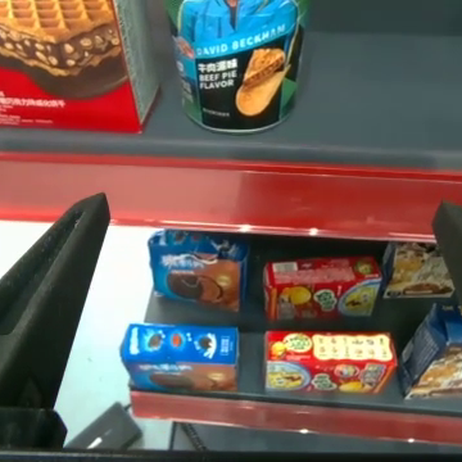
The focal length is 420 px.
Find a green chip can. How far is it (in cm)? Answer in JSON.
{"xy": [238, 64], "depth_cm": 19.8}
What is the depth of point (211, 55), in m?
0.196
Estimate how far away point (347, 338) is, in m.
0.478
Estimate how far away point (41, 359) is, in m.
0.086
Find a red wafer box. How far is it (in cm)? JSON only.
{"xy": [37, 64], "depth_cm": 20.1}
